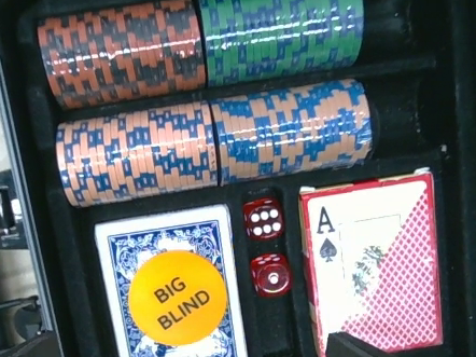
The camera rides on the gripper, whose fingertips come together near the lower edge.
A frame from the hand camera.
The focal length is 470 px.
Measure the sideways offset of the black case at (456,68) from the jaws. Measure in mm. 118 millimeters to the right
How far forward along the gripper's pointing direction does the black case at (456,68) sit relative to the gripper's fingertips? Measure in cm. 11.4 centimeters
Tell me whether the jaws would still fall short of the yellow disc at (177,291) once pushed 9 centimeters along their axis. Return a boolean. False
